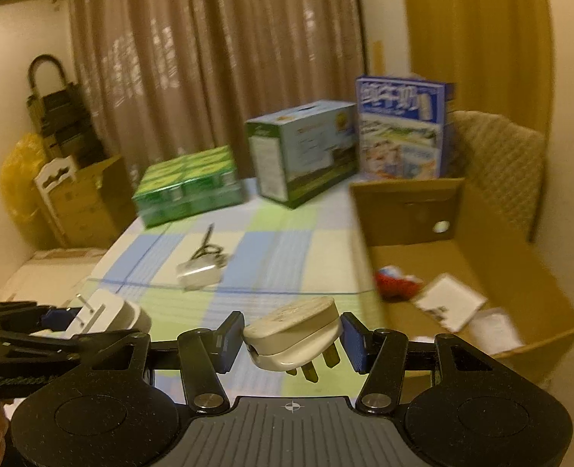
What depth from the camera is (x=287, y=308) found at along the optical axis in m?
0.128

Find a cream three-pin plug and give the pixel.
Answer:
(293, 335)

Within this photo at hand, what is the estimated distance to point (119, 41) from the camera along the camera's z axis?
1.271 m

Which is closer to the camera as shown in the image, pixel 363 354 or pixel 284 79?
pixel 363 354

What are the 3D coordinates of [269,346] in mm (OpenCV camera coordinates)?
(-7, 47, 112)

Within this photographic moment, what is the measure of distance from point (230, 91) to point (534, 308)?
1.607 m

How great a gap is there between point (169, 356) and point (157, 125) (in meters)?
1.858

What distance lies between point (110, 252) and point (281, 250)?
43.5 centimetres

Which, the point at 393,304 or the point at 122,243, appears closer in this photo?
the point at 393,304

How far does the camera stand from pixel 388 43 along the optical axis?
0.763 m

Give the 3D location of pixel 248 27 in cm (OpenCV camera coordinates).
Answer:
(-21.6, -113.1, 126.6)

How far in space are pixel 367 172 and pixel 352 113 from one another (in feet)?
0.540

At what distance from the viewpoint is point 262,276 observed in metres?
0.488

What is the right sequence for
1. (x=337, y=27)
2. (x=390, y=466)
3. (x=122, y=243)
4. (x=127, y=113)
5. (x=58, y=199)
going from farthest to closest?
(x=127, y=113), (x=337, y=27), (x=58, y=199), (x=122, y=243), (x=390, y=466)

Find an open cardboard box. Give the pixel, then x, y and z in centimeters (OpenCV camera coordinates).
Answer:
(408, 210), at (20.7, -4.0, 46.0)

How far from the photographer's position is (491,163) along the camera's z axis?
0.631 metres

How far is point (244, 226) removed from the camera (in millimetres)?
630

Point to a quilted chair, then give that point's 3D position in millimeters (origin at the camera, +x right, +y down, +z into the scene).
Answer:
(499,164), at (594, -202, 626)

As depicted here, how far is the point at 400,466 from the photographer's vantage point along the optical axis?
0.035 m

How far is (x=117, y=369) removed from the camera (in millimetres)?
70

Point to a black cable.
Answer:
(199,272)
